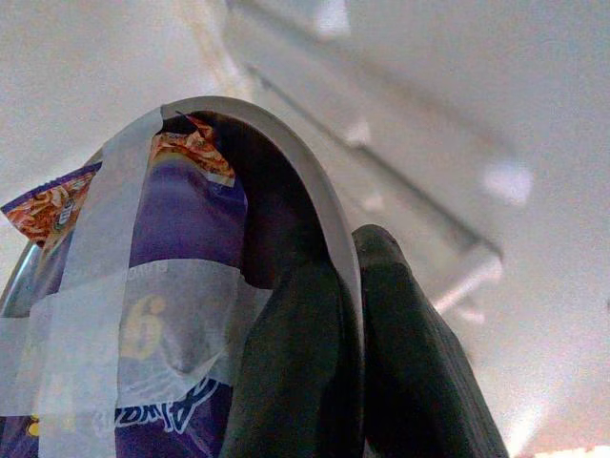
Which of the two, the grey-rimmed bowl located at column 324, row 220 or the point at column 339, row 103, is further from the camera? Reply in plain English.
I'd go with the point at column 339, row 103.
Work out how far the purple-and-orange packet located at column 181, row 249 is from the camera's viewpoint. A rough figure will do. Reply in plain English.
It's roughly 10 cm from the lens.
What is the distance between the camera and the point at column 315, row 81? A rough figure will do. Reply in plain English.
Somewhere near 18 cm.
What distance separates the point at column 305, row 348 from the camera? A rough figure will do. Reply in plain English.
Looks like 6 cm.
